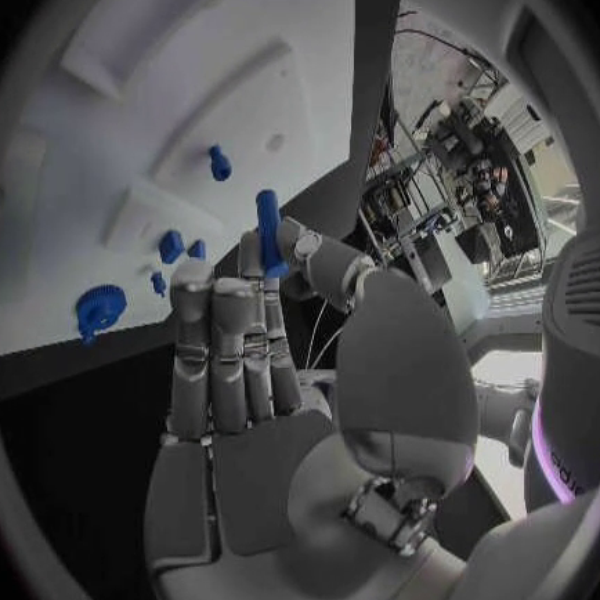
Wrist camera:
Is point <231, 213> out past 17 in from the camera?
Options: No | Yes
No
Is point <286, 170> out past 20 in from the camera?
Options: No | Yes
No
Is point <291, 105> out past 1.9 in from the camera?
Options: No | Yes
Yes
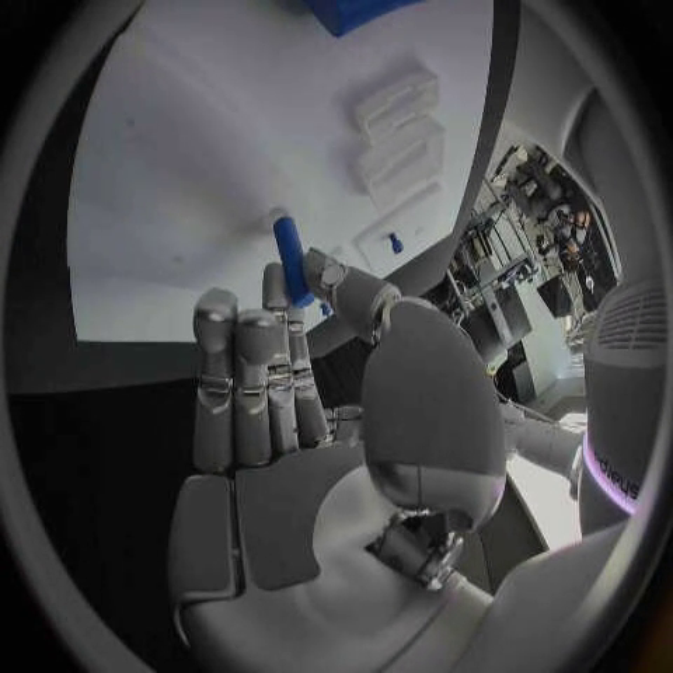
Is point <404, 227> out past 3 in from the camera?
Options: No | Yes
Yes
Is point <311, 327> out past 26 in from the camera?
Options: No | Yes
No
Is point <335, 230> out past 5 in from the camera?
Options: No | Yes
Yes
